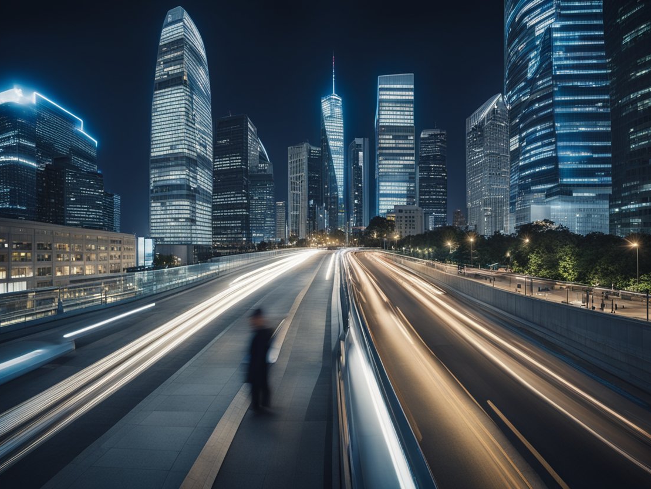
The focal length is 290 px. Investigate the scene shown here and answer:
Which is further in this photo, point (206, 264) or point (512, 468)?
point (206, 264)

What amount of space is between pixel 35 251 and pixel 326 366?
87.2 metres

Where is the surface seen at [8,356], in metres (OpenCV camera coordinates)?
(-8.02, 2.84, 7.18)

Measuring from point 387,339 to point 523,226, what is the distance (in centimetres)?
6056

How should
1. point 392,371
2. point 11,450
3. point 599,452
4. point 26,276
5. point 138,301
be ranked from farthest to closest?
1. point 26,276
2. point 138,301
3. point 392,371
4. point 599,452
5. point 11,450

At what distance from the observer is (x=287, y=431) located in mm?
5421

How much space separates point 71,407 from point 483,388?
9.92 meters

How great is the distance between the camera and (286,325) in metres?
12.1

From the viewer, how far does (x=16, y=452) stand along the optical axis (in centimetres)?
461

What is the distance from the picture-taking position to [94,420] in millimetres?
5551

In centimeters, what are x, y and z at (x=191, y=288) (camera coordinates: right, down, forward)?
(-979, 322, 2098)

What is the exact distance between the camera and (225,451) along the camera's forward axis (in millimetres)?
4768

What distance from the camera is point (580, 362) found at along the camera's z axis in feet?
32.5

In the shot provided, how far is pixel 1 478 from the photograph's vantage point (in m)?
4.09

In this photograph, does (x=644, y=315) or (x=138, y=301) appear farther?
(x=138, y=301)

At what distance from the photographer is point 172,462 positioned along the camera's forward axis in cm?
444

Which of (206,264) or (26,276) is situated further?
(26,276)

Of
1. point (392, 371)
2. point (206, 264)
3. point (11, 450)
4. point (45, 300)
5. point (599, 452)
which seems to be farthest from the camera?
point (206, 264)

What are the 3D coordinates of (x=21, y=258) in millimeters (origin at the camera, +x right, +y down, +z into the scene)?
(-66359, 3219, 62004)

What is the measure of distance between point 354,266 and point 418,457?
131 feet

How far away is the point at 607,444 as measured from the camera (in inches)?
234

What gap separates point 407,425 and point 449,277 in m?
23.0

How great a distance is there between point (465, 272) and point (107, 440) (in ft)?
82.5
